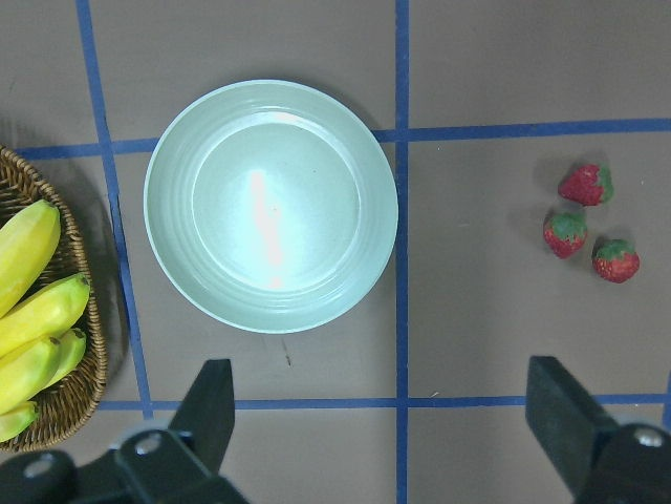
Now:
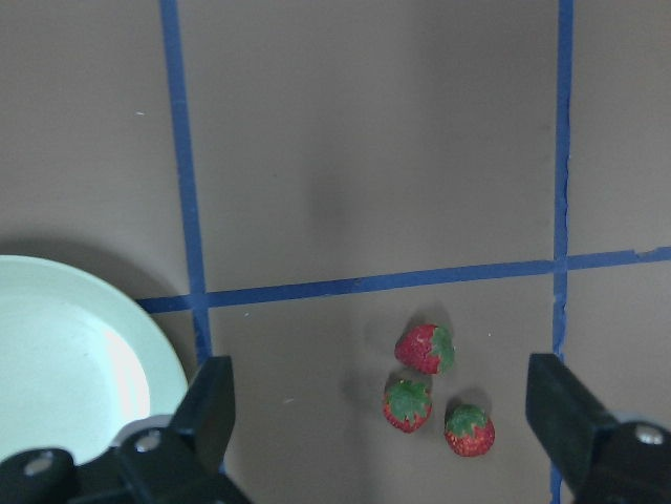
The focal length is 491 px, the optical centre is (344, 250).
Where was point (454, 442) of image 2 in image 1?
[603, 267]
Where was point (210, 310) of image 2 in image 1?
[410, 143]
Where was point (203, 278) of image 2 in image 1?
[407, 117]
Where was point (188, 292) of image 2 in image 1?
[394, 127]
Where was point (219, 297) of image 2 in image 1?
[418, 133]
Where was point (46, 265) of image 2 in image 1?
[302, 91]
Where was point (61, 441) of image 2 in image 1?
[291, 239]
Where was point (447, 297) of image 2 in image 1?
[608, 145]
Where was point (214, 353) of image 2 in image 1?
[409, 180]
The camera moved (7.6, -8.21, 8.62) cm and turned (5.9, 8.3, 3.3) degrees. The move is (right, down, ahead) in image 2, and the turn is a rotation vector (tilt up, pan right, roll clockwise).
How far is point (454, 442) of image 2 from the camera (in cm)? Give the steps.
In image 1: (603, 267)
Lens distortion: small
Without the rotation = (603, 267) rotated by (-5.9, -8.3, -3.3) degrees = (521, 303)
Shift in y = 303 - 442 = -139 px
Pixels from centre = 303 - 250 = 53 px
Depth = (focal length * move down - pixels from centre * move ahead) / shift = (491 * (-8.21) - 53 * 8.62) / (-139) = (-4031.11 - 456.86) / (-139) = -4487.97 / (-139) = 32.3 cm
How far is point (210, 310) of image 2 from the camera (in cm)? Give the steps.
In image 1: (410, 143)
Lens distortion: small
Without the rotation = (410, 143) rotated by (-5.9, -8.3, -3.3) degrees = (333, 194)
Shift in x = 333 - 210 = 123 px
Pixels from centre = 333 - 344 = -11 px
Depth = (focal length * move right - pixels from centre * move ahead) / shift = (491 * 7.6 - (-11) * 8.62) / 123 = (3731.6 - (-94.82)) / 123 = 3826.42 / 123 = 31.1 cm
